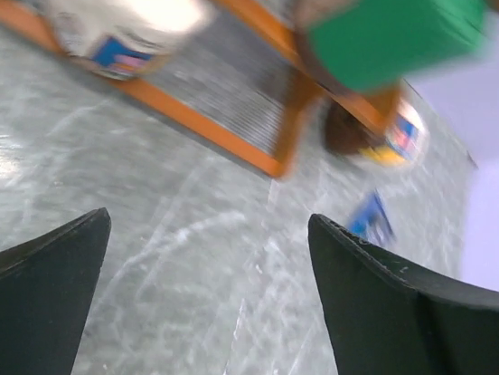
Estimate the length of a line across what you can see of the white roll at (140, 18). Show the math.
Real span ≈ 13.9 cm
Opposite edges: (46, 18), (211, 18)
Span in pixels = 211 - 46 = 165 px
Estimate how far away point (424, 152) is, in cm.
74.1
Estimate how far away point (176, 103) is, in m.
0.377
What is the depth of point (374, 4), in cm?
22.7
